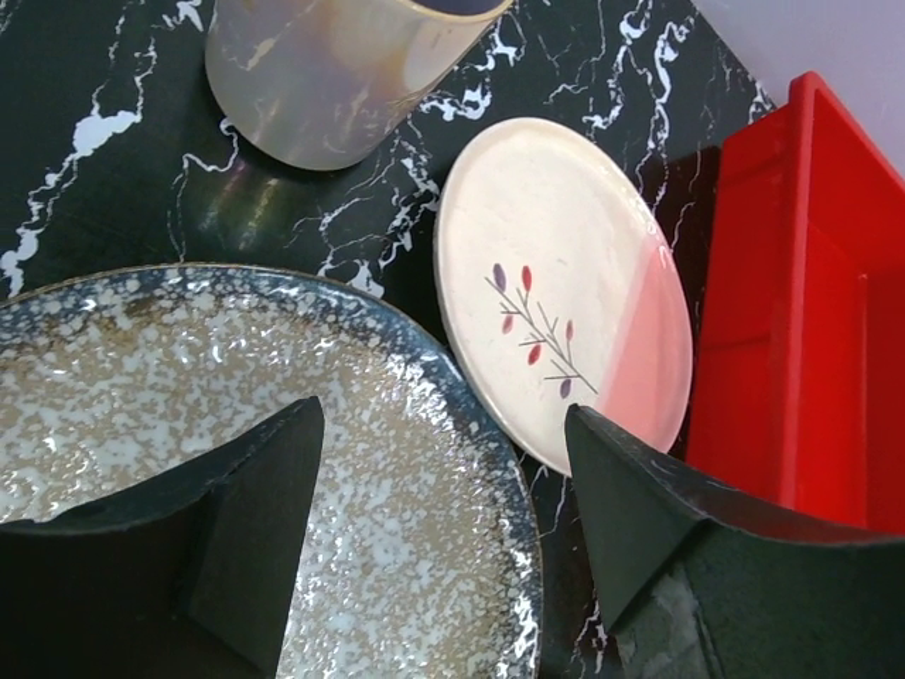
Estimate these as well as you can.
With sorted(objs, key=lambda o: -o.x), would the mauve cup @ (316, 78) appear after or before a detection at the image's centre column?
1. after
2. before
1
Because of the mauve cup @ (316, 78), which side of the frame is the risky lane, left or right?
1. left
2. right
1
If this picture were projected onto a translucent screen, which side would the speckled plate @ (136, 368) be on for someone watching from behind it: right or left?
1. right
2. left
1
